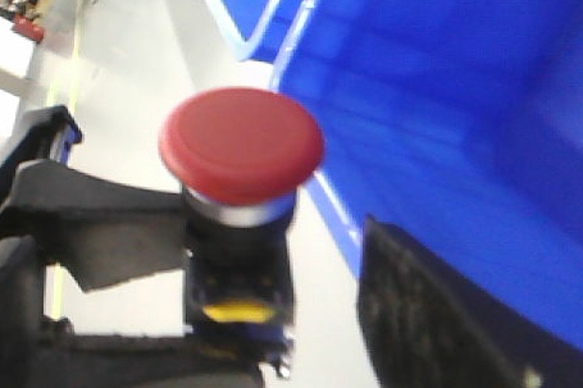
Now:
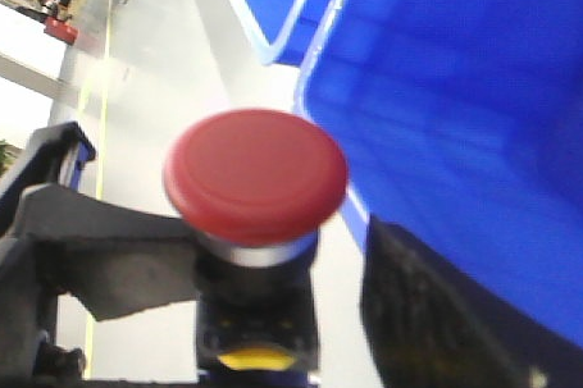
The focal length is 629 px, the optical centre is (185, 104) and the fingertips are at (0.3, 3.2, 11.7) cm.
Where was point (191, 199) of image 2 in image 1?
[185, 164]
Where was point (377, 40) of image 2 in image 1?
[347, 38]
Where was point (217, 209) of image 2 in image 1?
[208, 171]
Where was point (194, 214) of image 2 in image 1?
[187, 176]
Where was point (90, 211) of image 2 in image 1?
[82, 185]
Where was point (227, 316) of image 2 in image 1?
[213, 275]
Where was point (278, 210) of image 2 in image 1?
[262, 173]
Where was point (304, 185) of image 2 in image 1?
[285, 149]
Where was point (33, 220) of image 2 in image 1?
[29, 192]
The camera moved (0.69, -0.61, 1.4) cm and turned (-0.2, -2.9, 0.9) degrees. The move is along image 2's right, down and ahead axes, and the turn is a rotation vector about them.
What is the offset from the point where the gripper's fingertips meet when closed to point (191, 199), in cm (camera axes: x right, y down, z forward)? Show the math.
In image 1: (185, 164)
Lens distortion: small
Corrected for the turn = (185, 164) rotated by (0.2, 2.9, -0.9) degrees = (218, 162)
Shift in y = 162 - 199 = -37 px
Pixels from centre = 162 - 104 = 58 px
Depth = (focal length · move down - pixels from centre · move ahead) / shift = (629 · (-0.61) - 58 · 1.4) / (-37) = (-383.69 - 81.2) / (-37) = -464.89 / (-37) = 12.6 cm
Right of the camera = (x - centre x) · depth / focal length = (191 - 185) · 12.6 / 629 = 0.1 cm
Down from the camera = (y - centre y) · depth / focal length = (199 - 104) · 12.6 / 629 = 1.9 cm
Offset = (right, down, depth) - fingertips = (0.1, 1.9, 12.6) - (0.3, 3.2, 11.7) = (-0.2, -1.3, 0.9) cm
Between the fingers? maybe
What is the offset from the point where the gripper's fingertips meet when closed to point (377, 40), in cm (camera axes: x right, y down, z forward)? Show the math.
In image 1: (347, 38)
Lens distortion: small
Corrected for the turn = (347, 38) rotated by (0.2, 2.9, -0.9) degrees = (380, 32)
Shift in y = 32 - 40 = -8 px, too small to triangulate
Estimated depth ≈ 35.4 cm
Right of the camera = (x - centre x) · depth / focal length = (377 - 185) · 35.4 / 629 = 10.8 cm
Down from the camera = (y - centre y) · depth / focal length = (40 - 104) · 35.4 / 629 = -3.6 cm
Offset = (right, down, depth) - fingertips = (10.8, -3.6, 35.4) - (0.3, 3.2, 11.7) = (10.5, -6.8, 23.7) cm
Between the fingers? no
